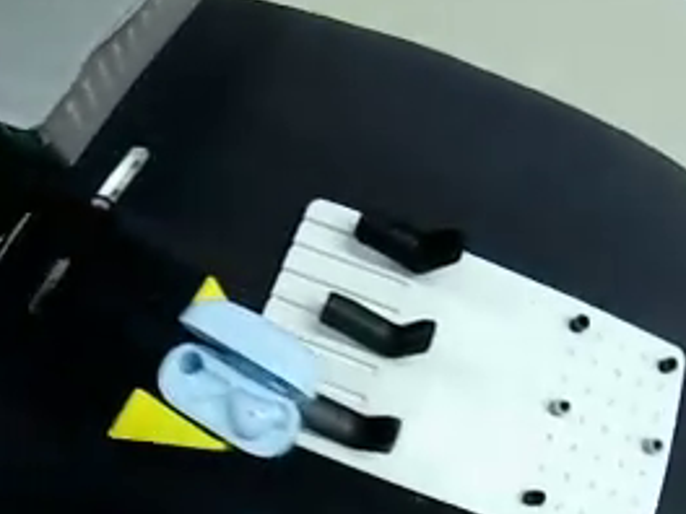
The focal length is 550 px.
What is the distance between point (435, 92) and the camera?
1.421ft

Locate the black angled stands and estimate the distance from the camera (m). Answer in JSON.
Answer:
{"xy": [406, 242], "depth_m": 0.340}

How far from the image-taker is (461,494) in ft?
0.987

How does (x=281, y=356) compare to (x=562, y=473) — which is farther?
(x=562, y=473)

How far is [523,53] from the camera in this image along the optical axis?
21.69 inches

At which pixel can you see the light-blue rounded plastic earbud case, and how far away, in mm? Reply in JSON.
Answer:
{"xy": [227, 393], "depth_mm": 168}

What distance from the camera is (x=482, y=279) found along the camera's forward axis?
36.0cm

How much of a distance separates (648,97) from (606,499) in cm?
46.4

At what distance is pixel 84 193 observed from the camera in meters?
0.377

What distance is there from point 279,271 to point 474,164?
168 millimetres

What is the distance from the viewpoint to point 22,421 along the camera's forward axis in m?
0.303

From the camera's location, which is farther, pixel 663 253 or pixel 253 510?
pixel 663 253

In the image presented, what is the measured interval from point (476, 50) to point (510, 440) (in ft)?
1.308

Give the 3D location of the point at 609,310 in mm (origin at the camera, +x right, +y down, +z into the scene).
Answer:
(192, 31, 363)

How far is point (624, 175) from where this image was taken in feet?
1.368

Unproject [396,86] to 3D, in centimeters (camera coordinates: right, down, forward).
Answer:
(4.4, -13.9, 43.2)

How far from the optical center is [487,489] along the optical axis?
0.994 ft

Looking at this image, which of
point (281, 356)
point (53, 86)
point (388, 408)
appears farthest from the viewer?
point (53, 86)
